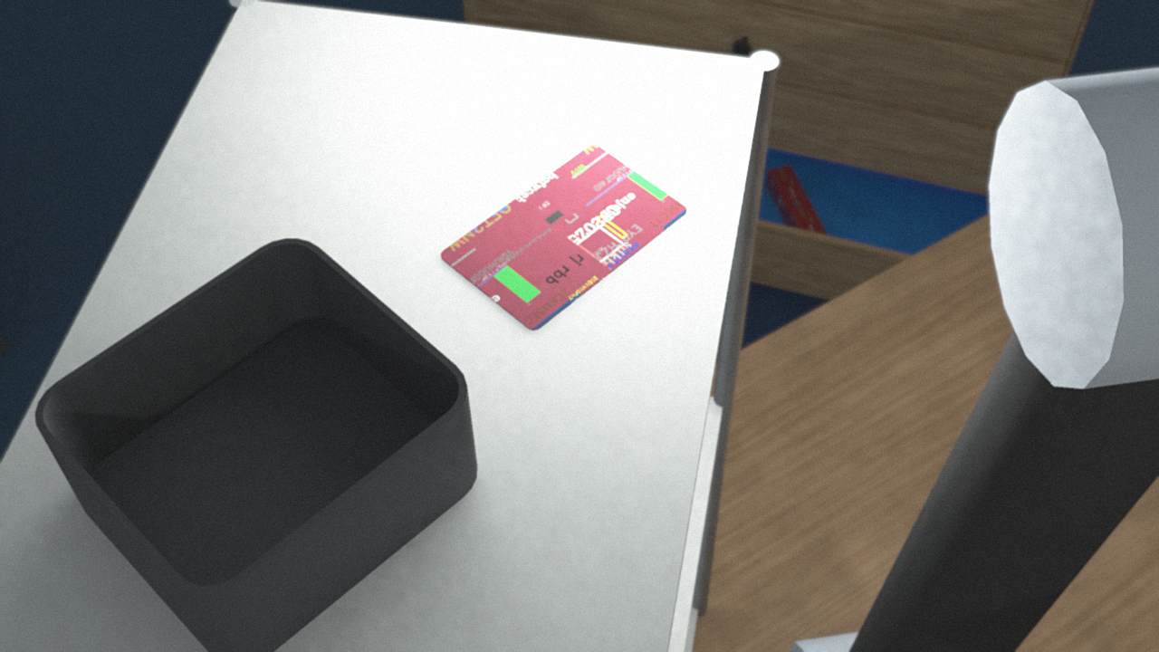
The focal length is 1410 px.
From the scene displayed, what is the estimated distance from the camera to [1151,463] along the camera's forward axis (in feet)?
1.597

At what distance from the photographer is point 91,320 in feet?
1.733

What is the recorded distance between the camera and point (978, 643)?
64.2cm

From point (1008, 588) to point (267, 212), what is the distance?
339mm

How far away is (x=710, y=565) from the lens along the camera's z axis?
96.2 centimetres

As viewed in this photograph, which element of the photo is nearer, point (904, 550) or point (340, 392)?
point (340, 392)

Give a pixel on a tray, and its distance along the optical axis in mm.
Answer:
(263, 444), 490 mm

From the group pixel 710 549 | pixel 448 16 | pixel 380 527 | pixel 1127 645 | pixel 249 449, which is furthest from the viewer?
pixel 448 16

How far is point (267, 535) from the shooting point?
46.7cm

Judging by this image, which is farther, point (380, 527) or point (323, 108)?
point (323, 108)

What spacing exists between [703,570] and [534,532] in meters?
0.514

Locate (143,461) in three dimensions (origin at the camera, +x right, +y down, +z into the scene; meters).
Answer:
(-0.150, 0.047, 0.486)

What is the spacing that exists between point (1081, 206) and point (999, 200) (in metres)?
0.058

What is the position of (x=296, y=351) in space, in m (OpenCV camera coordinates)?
(-0.103, 0.009, 0.514)

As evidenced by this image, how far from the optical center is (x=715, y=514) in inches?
35.72

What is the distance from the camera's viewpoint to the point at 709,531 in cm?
92.2

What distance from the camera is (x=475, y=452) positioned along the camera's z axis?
0.479m

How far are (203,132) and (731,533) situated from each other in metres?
0.594
